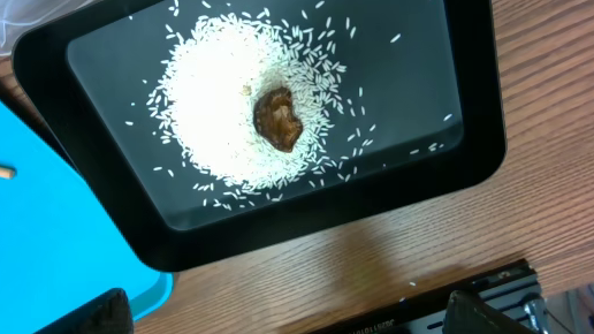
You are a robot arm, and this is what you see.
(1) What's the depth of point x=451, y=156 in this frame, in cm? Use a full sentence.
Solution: In this image, the depth of point x=451, y=156 is roughly 28.8 centimeters.
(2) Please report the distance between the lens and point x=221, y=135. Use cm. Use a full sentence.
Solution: The range from the camera to point x=221, y=135 is 27.9 centimeters.
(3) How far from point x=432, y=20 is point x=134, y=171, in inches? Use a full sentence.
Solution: A string stretched from point x=134, y=171 to point x=432, y=20 would measure 9.6 inches.
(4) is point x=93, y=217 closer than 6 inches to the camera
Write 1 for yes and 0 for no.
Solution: 0
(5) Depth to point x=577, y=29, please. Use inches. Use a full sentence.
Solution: The camera sees point x=577, y=29 at a depth of 10.2 inches.
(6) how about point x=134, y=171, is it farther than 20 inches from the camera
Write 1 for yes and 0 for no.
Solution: 0
